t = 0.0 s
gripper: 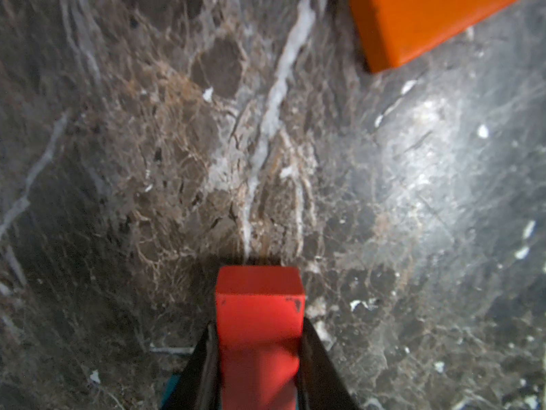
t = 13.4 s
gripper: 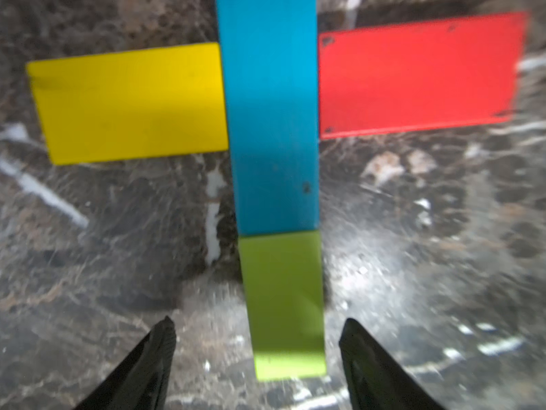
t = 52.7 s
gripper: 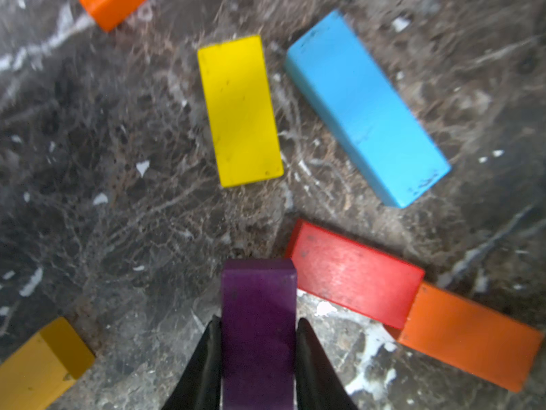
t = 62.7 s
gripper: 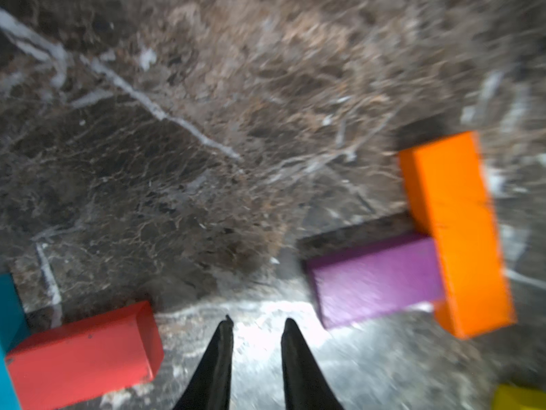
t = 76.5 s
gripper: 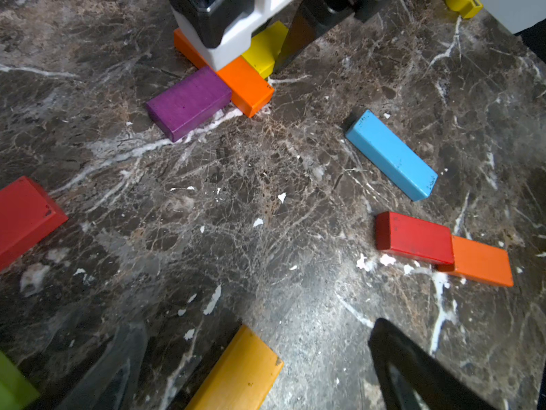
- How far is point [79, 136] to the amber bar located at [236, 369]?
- 17.3 cm
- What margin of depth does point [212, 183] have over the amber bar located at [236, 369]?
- 3.8 cm
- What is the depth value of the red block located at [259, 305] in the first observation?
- 7.5 cm
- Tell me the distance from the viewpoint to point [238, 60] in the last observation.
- 18.7 cm
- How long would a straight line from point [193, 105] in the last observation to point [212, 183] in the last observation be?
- 5.5 cm
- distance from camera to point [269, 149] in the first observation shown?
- 8.2 cm
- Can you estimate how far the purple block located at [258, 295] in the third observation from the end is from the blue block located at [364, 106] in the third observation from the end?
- 8.9 cm
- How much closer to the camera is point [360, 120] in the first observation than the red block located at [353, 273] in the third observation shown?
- 3.2 cm
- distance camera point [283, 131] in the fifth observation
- 20.0 cm
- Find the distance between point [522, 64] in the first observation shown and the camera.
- 7.5 cm
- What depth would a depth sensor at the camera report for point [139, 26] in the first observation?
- 6.8 cm
